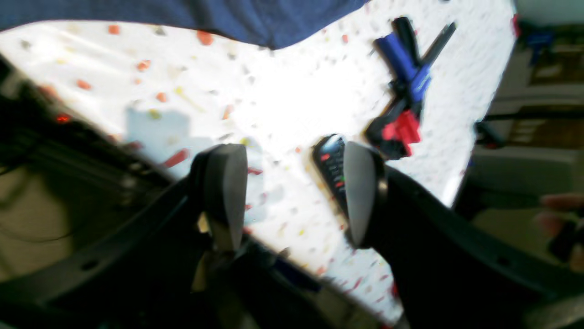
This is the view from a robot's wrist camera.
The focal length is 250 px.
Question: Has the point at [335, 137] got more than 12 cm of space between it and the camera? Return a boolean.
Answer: True

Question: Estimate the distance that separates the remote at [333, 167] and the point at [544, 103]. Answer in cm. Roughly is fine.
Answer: 170 cm.

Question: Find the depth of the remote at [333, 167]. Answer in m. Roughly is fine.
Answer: 0.29 m.

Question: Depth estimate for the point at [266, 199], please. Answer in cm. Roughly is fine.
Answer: 27 cm.

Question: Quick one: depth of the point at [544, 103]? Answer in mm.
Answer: 1324 mm.

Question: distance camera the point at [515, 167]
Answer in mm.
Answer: 1327 mm.

